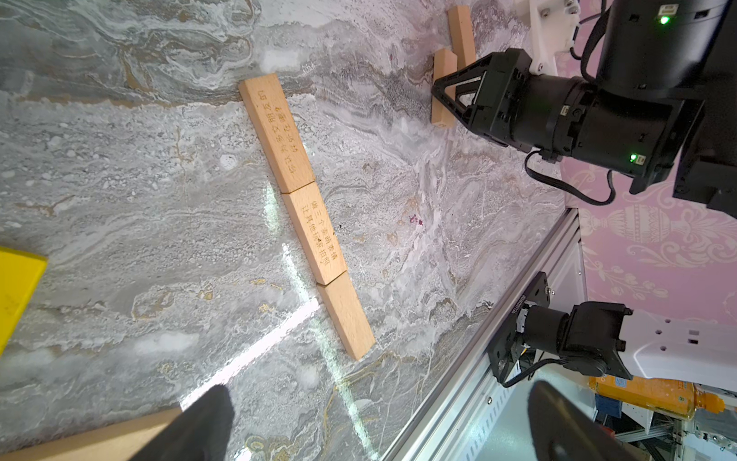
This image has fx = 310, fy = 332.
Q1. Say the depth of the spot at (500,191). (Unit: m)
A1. 0.448 meters

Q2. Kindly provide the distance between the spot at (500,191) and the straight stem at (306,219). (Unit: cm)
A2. 32.7 centimeters

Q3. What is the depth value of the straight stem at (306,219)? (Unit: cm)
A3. 23.6 centimeters

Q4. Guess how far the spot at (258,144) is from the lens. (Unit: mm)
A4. 224 millimeters

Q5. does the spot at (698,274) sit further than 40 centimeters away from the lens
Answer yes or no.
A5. Yes

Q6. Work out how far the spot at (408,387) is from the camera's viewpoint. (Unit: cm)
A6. 34.4 centimeters

